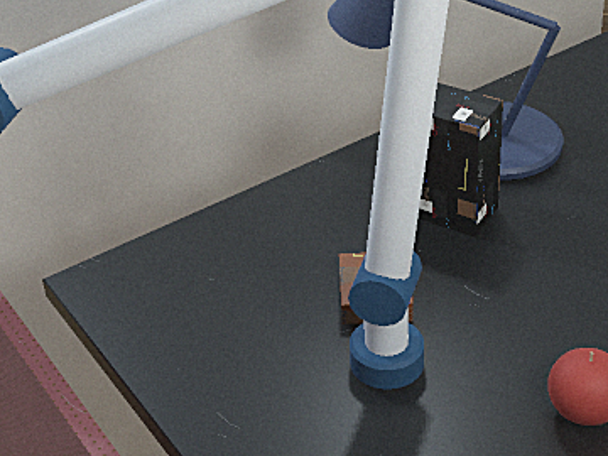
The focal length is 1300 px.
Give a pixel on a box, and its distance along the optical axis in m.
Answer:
(461,161), 1.451 m

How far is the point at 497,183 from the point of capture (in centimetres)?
151.8

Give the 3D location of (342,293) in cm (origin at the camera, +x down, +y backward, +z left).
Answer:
(7.0, -140.3, -4.0)

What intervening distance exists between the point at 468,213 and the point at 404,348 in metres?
0.234

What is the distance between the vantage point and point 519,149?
1606mm

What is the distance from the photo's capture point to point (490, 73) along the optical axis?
2269 mm

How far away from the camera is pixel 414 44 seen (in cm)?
107.7

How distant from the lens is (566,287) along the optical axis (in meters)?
1.434

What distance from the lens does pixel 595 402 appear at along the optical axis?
4.059 feet

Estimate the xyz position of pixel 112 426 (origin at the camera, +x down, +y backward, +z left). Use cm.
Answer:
(33.4, -218.5, 32.3)

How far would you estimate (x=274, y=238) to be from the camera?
1524mm

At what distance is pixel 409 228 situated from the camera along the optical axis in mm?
1216
